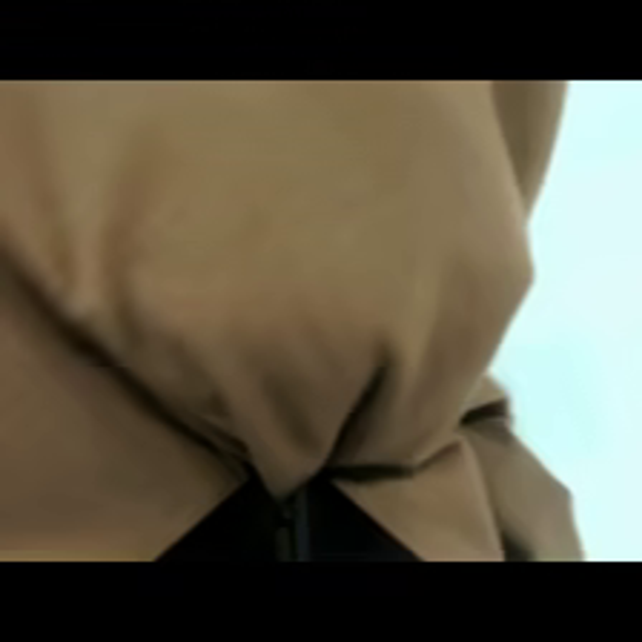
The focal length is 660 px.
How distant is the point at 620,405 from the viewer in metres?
0.213

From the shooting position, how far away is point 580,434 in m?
0.214

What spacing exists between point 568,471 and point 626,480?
19mm

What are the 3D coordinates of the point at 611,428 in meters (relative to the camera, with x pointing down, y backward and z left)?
(0.023, -0.214, -0.108)

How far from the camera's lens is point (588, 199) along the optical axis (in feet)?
0.676

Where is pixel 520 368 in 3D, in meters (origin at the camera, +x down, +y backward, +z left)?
(0.004, -0.211, -0.077)

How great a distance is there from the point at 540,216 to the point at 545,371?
49 mm

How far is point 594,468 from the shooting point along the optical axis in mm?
215

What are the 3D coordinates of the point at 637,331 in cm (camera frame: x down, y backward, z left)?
(-0.8, -21.1, -11.5)

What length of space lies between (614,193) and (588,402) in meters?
0.066

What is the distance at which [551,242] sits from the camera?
0.207m

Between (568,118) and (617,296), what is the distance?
0.189ft

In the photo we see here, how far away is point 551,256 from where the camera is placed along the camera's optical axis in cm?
20.7

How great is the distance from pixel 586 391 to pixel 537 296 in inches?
1.38

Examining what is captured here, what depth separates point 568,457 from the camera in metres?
0.214

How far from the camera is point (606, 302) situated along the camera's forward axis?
210mm

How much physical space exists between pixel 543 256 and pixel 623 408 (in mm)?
56

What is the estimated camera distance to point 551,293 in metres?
0.209
